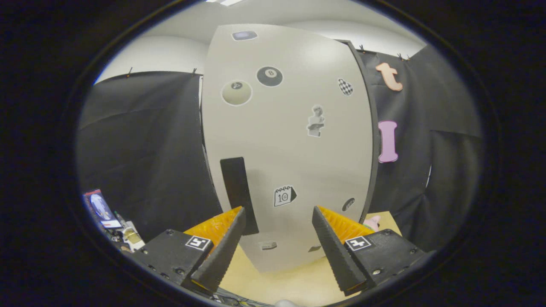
Figure out whether the spot at pixel (362, 163) or the spot at pixel (280, 100) is nearer the camera. Answer in a sentence.

That would be the spot at pixel (280, 100).

Find the distance between the spot near (289, 141) and the camera. Use centimeters. Answer in a sentence.

The depth is 21.7 centimetres.

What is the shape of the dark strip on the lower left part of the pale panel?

It is a long, narrow rectangle.

What's the depth to the spot at pixel (352, 125)? Use centimeters. Tell me briefly.

About 26.6 centimetres.

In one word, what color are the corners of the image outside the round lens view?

Black

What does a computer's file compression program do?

It makes files take up less storage space.

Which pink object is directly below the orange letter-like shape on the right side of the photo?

A pink letter I shape

